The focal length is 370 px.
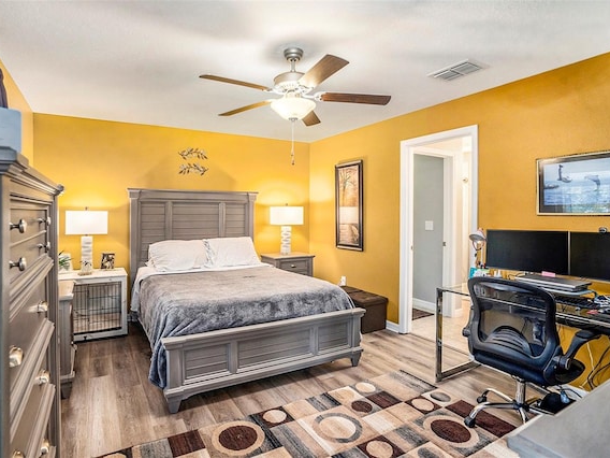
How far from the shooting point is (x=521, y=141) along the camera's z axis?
10.4 ft

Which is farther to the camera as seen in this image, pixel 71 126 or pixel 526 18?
pixel 71 126

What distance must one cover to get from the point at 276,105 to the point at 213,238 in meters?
2.74

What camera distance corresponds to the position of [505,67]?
290 centimetres

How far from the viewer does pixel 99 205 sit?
4455 mm

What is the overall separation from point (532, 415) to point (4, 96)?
3825mm

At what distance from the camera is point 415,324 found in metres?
4.69

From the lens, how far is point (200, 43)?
8.22 ft

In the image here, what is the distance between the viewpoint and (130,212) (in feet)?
14.7

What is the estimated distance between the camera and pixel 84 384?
2928 millimetres

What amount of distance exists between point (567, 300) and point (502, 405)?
0.83m

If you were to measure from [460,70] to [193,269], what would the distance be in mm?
3246

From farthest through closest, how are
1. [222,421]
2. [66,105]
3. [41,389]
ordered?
[66,105], [222,421], [41,389]

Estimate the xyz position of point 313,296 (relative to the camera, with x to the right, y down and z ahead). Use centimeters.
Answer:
(7, 58, 321)

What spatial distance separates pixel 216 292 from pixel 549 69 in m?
3.15

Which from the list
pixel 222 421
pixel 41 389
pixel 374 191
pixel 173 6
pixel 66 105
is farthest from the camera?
pixel 374 191

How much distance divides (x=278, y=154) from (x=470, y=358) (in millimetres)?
3738

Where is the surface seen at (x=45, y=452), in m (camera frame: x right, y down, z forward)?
(-0.87, 0.75, 1.23)

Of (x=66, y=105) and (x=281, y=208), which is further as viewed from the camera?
(x=281, y=208)

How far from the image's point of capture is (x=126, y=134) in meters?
4.56

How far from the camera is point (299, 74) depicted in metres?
2.51

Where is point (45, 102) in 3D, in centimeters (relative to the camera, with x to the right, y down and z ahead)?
(-264, -128, 374)

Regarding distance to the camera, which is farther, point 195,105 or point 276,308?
point 195,105
